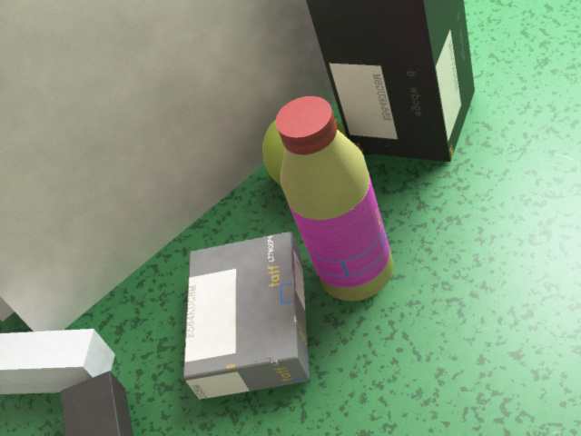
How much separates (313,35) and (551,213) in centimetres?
20.4

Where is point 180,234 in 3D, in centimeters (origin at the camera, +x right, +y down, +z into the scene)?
(-7.9, 1.2, 58.7)

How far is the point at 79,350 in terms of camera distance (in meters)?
0.503

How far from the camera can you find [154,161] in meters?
0.540

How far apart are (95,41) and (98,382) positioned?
201mm

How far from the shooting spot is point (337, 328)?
0.503 m

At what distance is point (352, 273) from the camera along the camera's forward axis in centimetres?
49.0

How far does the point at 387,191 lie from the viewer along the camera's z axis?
1.844 ft

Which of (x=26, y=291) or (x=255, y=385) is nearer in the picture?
(x=255, y=385)

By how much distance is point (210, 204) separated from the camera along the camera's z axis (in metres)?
0.593

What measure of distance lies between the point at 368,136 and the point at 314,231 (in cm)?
13.3

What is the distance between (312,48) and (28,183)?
8.72 inches

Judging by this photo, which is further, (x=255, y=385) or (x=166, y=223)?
(x=166, y=223)

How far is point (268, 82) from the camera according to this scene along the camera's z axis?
0.572 metres

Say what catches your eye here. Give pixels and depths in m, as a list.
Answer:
- box [246,317]: 0.490 m

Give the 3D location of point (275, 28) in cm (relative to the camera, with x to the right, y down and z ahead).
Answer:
(-1.0, -12.7, 55.3)

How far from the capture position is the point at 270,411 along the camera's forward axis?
1.570 ft

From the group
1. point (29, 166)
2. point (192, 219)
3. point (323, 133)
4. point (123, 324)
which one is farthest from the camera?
point (192, 219)
